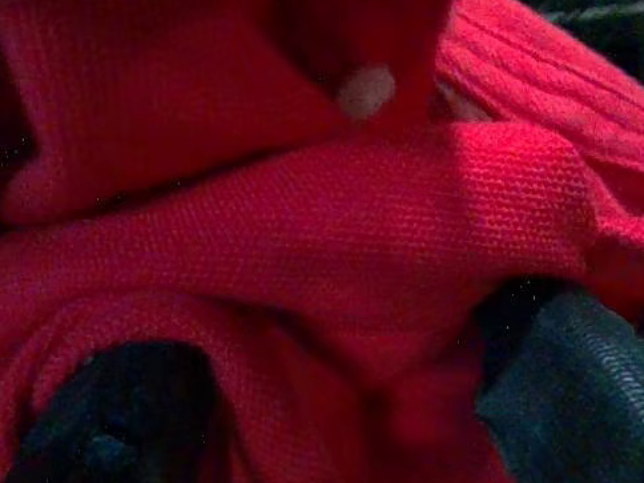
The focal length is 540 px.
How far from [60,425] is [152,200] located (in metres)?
0.029

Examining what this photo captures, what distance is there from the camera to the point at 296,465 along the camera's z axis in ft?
0.254

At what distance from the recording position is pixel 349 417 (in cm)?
9.1

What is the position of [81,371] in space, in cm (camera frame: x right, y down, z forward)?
(-3.2, 1.7, 7.1)

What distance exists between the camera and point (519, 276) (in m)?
0.080

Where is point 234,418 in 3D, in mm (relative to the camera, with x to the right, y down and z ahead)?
(-12, 24, 73)

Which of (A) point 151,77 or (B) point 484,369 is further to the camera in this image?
(B) point 484,369

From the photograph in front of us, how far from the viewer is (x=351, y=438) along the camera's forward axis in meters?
0.092

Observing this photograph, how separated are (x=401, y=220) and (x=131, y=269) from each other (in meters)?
0.036

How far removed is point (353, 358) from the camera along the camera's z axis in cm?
8.6

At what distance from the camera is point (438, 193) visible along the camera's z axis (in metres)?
0.071

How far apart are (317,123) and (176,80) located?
20 mm

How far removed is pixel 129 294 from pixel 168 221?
0.46 inches

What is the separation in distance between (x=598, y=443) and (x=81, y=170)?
0.070m

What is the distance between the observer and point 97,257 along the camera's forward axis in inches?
2.83

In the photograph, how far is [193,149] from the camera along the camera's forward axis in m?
0.068

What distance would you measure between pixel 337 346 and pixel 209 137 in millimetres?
37

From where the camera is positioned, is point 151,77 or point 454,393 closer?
point 151,77

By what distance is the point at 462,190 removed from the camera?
7.2 cm

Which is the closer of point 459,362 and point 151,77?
point 151,77

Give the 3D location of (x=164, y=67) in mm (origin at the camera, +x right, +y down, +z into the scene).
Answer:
(-18, -20, 60)
